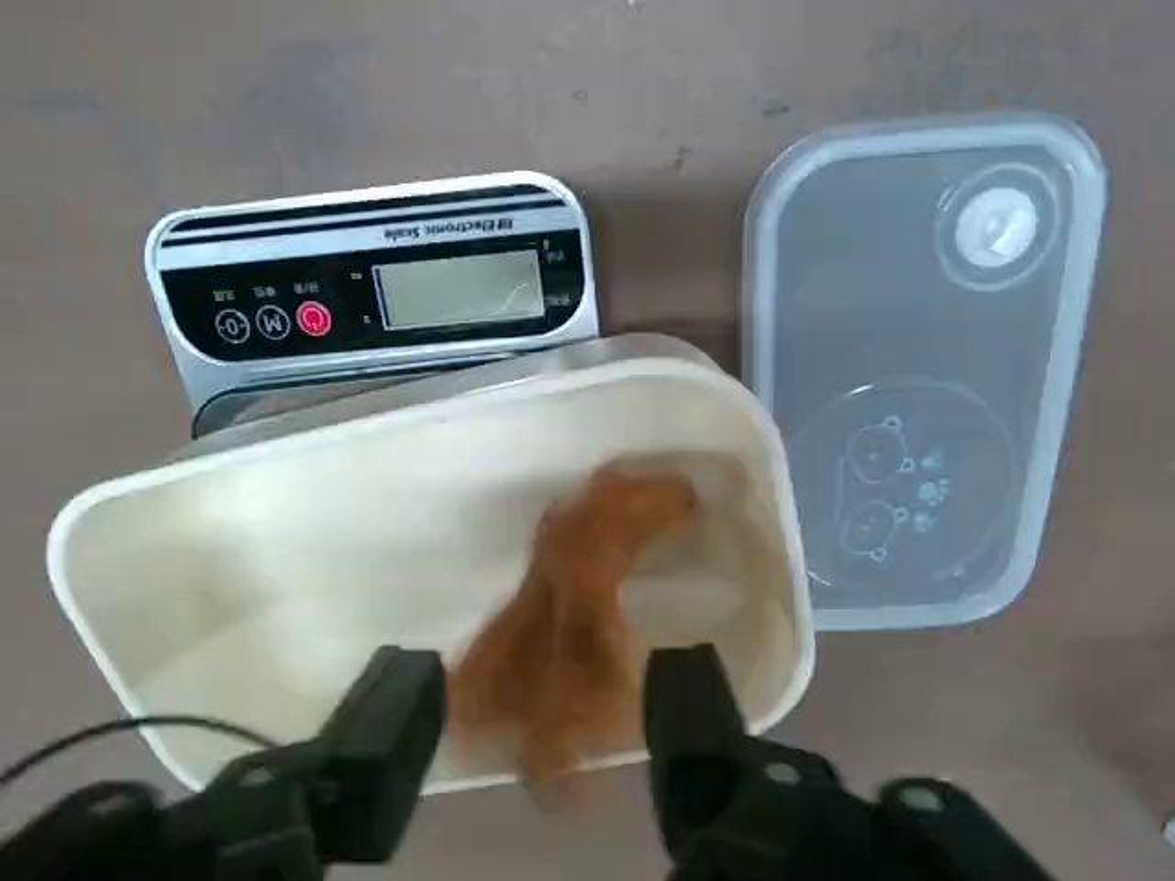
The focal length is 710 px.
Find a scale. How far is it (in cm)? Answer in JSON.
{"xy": [300, 301], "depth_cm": 23.5}
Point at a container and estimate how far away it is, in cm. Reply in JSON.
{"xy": [920, 252], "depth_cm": 23.8}
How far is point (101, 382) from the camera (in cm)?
26.7
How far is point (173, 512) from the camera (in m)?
0.220
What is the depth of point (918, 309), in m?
0.246
